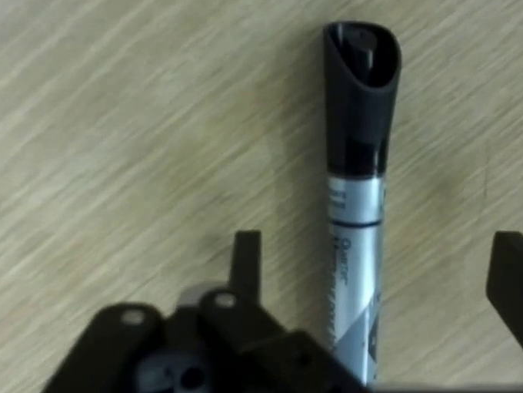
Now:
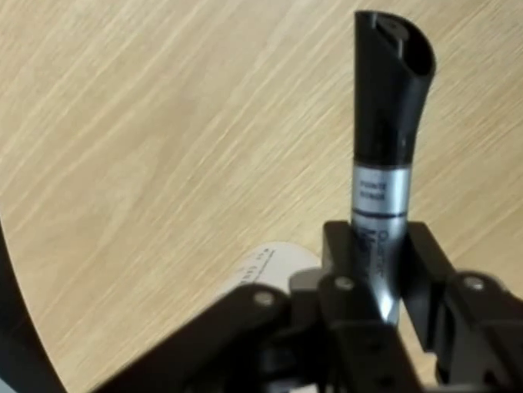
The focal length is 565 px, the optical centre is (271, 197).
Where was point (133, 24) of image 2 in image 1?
out of view
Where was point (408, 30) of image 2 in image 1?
moved
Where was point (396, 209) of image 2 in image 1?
moved
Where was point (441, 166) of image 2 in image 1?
hidden
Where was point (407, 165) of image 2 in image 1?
moved
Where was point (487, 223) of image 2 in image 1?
out of view
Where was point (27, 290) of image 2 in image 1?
out of view
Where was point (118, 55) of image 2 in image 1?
out of view
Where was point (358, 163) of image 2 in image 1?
moved
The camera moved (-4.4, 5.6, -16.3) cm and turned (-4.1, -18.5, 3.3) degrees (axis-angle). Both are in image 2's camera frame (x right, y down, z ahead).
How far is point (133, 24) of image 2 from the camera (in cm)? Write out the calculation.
Match in image 1: out of view, so can't triangulate
Estimated depth ~ 34.6 cm
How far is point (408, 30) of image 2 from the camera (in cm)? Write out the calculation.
Match in image 1: it moved, so can't triangulate
Estimated depth ~ 13.4 cm
